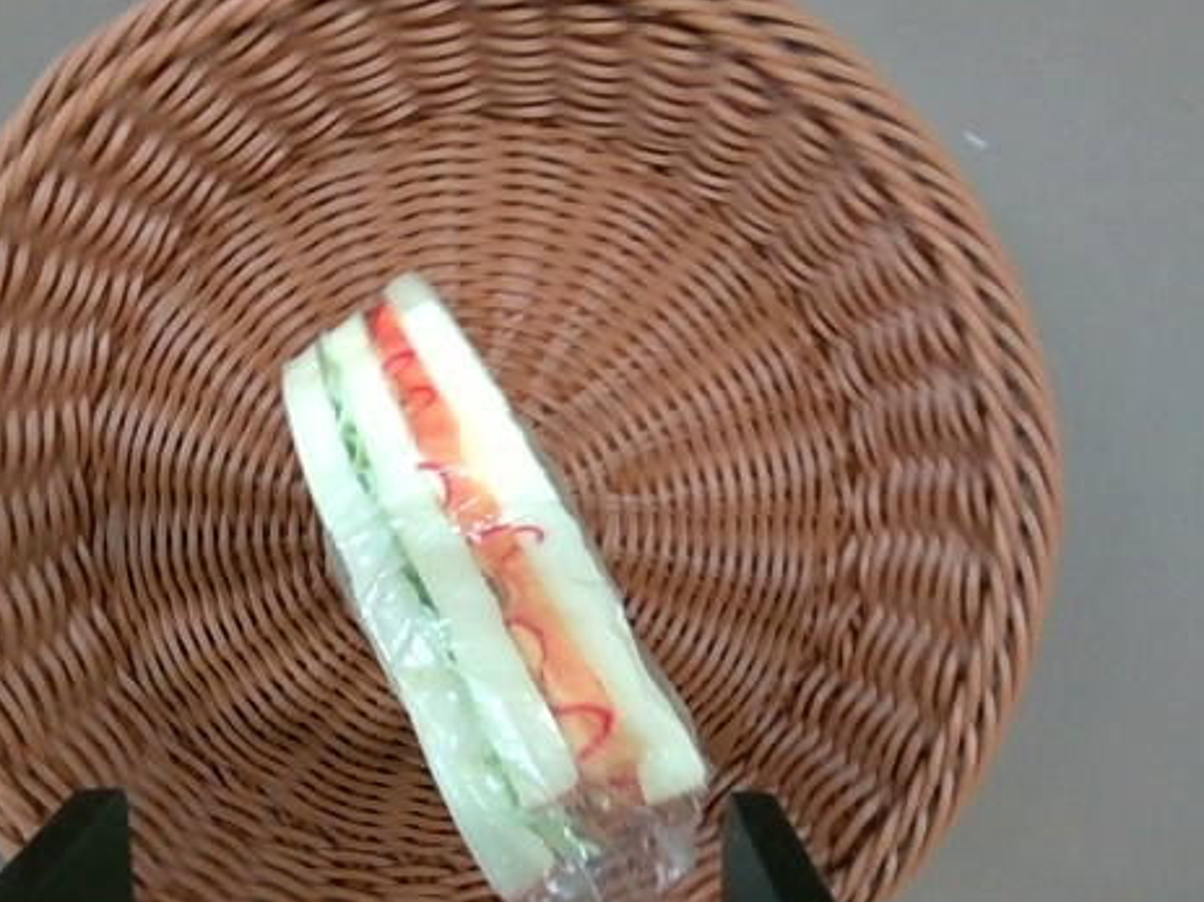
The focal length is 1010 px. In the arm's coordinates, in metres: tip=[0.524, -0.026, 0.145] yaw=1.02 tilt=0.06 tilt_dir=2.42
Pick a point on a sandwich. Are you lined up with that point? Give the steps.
Sandwich: at (479, 604)
Where the gripper would land: (443, 745)
Offset right in the picture ~ 0.008 m
Offset up in the picture ~ 0.024 m
Picture right, in the arm's axes = (cos(yaw), sin(yaw)) = (cos(1.02), sin(1.02)) = (0.523, 0.852)
Picture up, in the arm's axes = (-sin(yaw), cos(yaw)) = (-0.852, 0.523)
Move = offset right * picture right + offset up * picture up = 0.008 * (0.523, 0.852) + 0.024 * (-0.852, 0.523) = (-0.016, 0.019) m
New position = tip + move = (0.524, -0.026) + (-0.016, 0.019) = (0.508, -0.007) m
Distance to move = sqrt((-0.016)**2 + 0.019**2) = 0.025 m
Lined up (within 0.02 m)? 0.025 >= 0.02, so no
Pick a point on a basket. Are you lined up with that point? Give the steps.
Basket: at (162, 237)
Where the gripper would land: (443, 745)
Offset right in the picture ~ -0.079 m
Offset up in the picture ~ 0.109 m
Picture right, in the arm's axes = (cos(yaw), sin(yaw)) = (cos(1.02), sin(1.02)) = (0.523, 0.852)
Picture up, in the arm's axes = (-sin(yaw), cos(yaw)) = (-0.852, 0.523)
Move = offset right * picture right + offset up * picture up = -0.079 * (0.523, 0.852) + 0.109 * (-0.852, 0.523) = (-0.134, -0.010) m
New position = tip + move = (0.524, -0.026) + (-0.134, -0.010) = (0.390, -0.036) m
Distance to move = sqrt((-0.134)**2 + (-0.010)**2) = 0.134 m
Lined up (within 0.02 m)? 0.134 >= 0.02, so no
